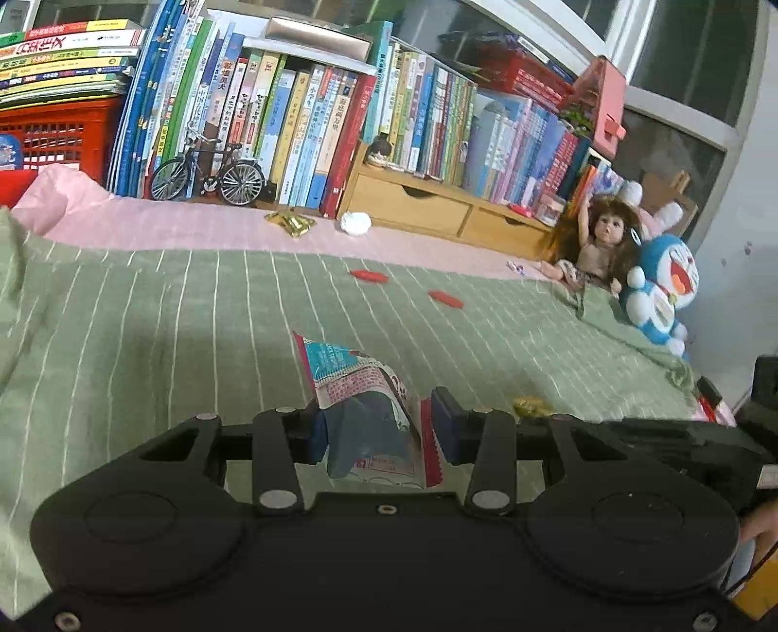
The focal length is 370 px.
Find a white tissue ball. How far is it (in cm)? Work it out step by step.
Position in the image: (355, 224)
Endpoints: (340, 224), (371, 224)
Apparent size = 371 - 340 = 31 px
True size: about 4.4 cm
Distance = focal length * true size / apparent size = 370 * 4.4 / 31 = 52.5 cm
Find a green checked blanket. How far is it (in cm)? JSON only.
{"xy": [117, 347], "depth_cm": 20.3}
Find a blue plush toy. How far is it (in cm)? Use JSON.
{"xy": [663, 282], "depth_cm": 56.3}
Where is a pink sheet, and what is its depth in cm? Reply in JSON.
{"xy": [90, 218], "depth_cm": 31.5}
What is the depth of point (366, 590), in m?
0.04
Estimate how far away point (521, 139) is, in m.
0.63
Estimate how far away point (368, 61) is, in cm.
47.8
